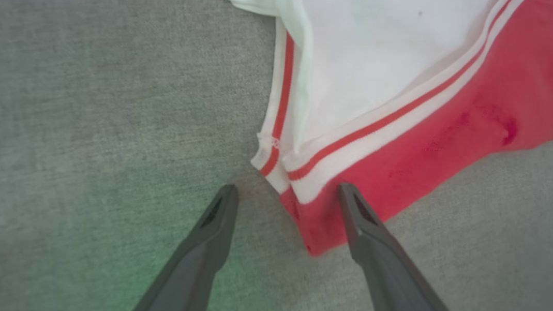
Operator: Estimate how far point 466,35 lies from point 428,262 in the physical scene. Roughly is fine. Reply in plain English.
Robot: 112 mm or so.
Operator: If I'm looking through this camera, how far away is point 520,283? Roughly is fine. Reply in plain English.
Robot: 124 mm, roughly.
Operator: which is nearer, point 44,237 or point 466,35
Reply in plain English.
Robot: The nearer one is point 44,237.
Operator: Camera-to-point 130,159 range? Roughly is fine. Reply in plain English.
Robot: Maybe 93 mm.
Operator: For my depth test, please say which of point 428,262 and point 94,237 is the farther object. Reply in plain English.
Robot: It would be point 428,262.
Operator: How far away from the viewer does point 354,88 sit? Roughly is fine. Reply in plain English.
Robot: Its depth is about 102 mm.
